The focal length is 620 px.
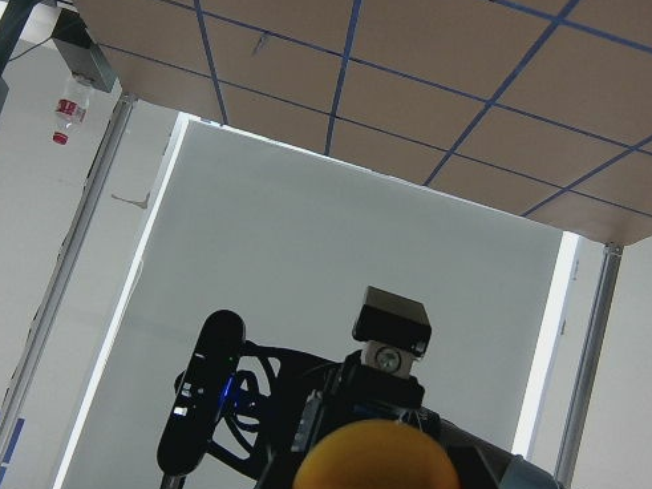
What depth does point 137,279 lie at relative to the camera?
2.483 meters

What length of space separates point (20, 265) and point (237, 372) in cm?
243.0

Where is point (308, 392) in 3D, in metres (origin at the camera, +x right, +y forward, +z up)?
(-0.009, 0.304, -0.073)

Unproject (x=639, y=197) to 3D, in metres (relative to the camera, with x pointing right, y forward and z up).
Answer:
(0.591, 1.167, 0.089)

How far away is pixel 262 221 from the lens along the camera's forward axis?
8.363 feet

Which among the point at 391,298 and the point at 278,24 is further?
the point at 278,24

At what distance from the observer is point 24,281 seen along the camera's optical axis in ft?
8.055

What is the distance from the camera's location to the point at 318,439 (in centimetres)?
26.5

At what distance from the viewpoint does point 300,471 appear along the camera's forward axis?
0.456 ft

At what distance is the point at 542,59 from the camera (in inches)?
32.80

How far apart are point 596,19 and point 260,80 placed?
23.92 inches

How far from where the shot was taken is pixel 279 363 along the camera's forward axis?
315 mm

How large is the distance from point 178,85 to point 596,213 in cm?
91.8

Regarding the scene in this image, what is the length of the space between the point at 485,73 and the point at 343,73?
24.2cm

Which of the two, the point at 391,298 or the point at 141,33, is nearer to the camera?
the point at 391,298

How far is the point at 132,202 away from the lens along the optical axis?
251.3 cm

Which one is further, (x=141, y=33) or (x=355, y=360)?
(x=141, y=33)

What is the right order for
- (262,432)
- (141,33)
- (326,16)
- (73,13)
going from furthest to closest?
(73,13) > (141,33) > (326,16) > (262,432)

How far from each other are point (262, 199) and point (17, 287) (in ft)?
3.378

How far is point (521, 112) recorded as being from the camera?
990 mm

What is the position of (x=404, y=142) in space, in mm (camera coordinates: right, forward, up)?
(157, 1241, 203)

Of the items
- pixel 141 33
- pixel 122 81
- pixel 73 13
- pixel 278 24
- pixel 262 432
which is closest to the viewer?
pixel 262 432

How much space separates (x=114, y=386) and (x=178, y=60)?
1.634 m
